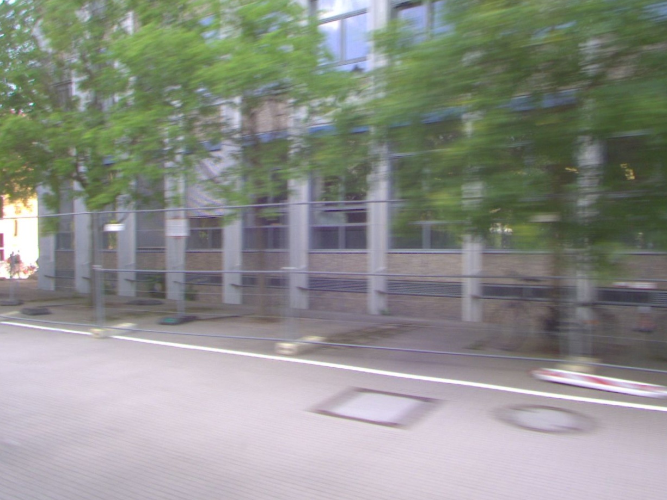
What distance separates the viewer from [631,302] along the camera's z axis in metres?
12.3

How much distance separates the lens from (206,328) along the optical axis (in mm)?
9159

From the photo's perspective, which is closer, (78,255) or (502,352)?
(502,352)

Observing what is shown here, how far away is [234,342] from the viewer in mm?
7960

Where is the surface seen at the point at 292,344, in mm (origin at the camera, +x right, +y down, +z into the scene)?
(-542, 1211, 7088)

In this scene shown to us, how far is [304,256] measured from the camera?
16717 millimetres

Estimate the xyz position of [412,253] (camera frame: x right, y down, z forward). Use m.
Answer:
(2.21, 0.10, 14.92)

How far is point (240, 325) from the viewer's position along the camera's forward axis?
978 cm

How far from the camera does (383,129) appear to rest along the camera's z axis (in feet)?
21.3

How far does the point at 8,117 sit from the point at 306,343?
23.2ft

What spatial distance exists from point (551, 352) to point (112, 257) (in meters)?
18.5

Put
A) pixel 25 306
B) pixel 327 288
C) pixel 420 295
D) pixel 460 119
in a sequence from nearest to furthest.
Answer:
1. pixel 460 119
2. pixel 25 306
3. pixel 420 295
4. pixel 327 288

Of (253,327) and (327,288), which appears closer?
(253,327)

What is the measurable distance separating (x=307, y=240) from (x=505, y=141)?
39.0 feet

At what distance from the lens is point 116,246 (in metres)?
21.7

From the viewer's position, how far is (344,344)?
22.5ft

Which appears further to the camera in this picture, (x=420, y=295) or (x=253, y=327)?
(x=420, y=295)

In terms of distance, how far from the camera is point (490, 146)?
16.8ft

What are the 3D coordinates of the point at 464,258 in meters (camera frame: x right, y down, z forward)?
(3.48, 0.22, 14.23)

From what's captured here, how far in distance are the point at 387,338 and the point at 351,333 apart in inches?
29.5

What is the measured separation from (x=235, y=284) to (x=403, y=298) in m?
6.03

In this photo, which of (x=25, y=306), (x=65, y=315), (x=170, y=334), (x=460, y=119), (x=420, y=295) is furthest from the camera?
(x=420, y=295)

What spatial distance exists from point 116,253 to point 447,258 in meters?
13.8
